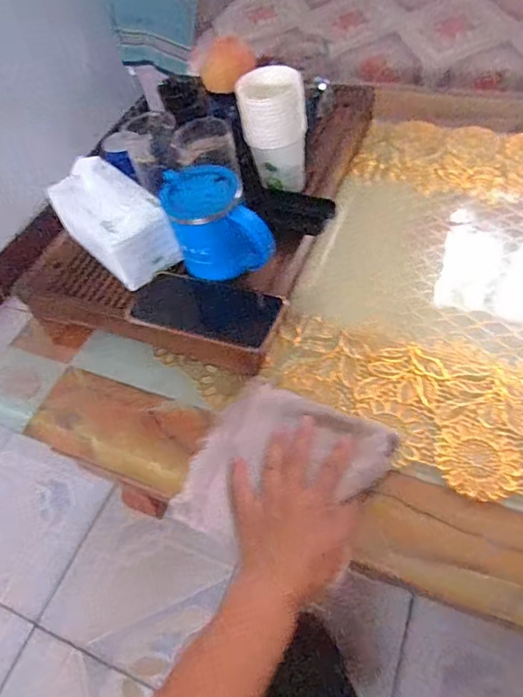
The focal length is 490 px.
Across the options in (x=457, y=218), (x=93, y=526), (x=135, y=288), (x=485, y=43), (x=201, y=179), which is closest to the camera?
(x=201, y=179)

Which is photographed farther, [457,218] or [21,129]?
[21,129]

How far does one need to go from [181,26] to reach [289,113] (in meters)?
0.975

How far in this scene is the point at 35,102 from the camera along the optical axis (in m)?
1.266

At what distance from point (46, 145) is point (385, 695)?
4.686ft

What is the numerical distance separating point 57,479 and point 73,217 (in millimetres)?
634

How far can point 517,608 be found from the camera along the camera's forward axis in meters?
0.413

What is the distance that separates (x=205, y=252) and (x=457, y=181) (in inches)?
16.11

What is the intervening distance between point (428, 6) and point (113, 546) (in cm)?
144.5

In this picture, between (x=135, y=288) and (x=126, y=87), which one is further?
(x=126, y=87)

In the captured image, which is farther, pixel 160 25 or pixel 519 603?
pixel 160 25

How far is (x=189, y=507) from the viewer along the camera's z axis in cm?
47.1

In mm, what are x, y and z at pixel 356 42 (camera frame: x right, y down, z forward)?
(230, -741, 1182)

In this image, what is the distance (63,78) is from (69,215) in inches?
36.81

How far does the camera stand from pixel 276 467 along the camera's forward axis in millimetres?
464

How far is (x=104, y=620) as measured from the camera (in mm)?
855

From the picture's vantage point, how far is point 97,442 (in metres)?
0.543

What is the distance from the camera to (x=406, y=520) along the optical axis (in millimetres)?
448

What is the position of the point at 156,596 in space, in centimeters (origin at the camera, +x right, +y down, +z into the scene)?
(-18.8, 44.4, 87.3)

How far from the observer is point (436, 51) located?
1.126 metres

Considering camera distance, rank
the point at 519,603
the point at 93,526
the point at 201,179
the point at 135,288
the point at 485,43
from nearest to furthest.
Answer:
1. the point at 519,603
2. the point at 201,179
3. the point at 135,288
4. the point at 93,526
5. the point at 485,43

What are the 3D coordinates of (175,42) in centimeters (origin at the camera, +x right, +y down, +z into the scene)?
(-23.3, -82.9, 132.2)

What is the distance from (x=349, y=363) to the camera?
0.548 m
